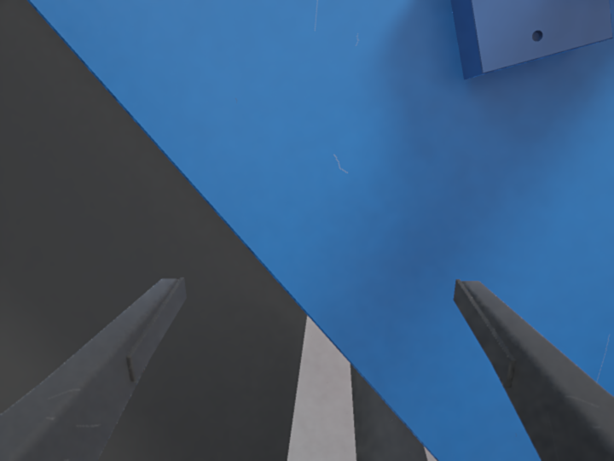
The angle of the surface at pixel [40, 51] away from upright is 0 degrees.
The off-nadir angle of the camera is 15 degrees.
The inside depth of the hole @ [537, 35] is 0.4 centimeters.
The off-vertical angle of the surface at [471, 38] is 0 degrees.
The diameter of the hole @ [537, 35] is 0.5 centimeters.
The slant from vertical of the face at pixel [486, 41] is 90 degrees.
